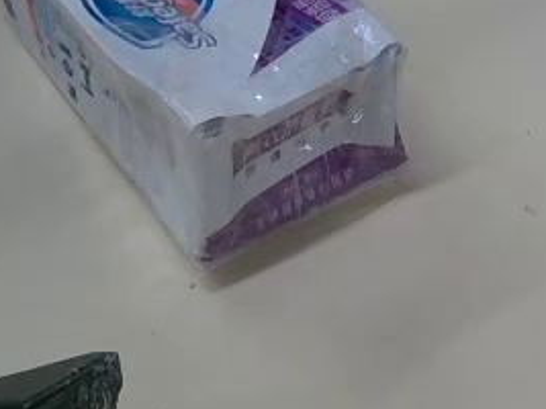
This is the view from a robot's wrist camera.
The pack at pixel (x=183, y=46) is less than 7.6 centimetres from camera, true? no
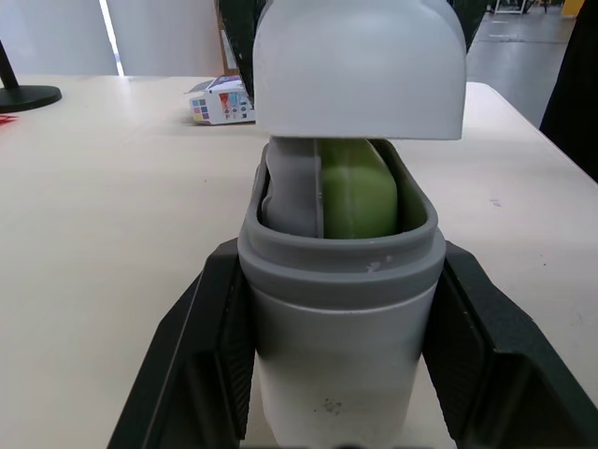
The soap pack at pixel (x=222, y=100) is less than 76 centimetres from camera, true? yes
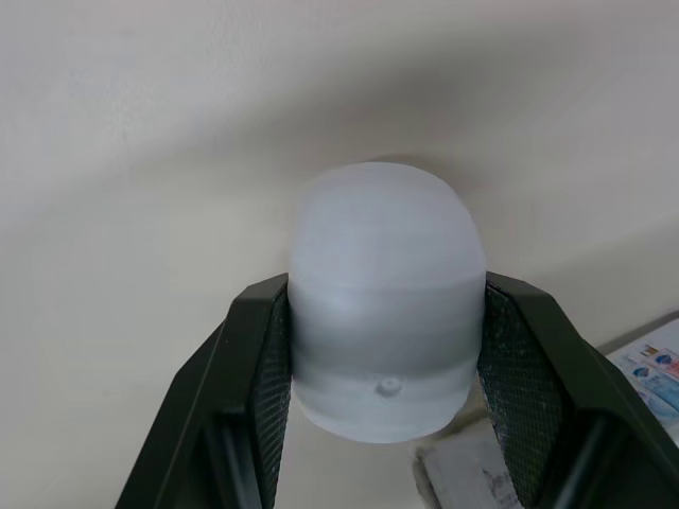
The translucent white domed lid at pixel (x=383, y=317) is less than 5.5 centimetres from camera, true? no
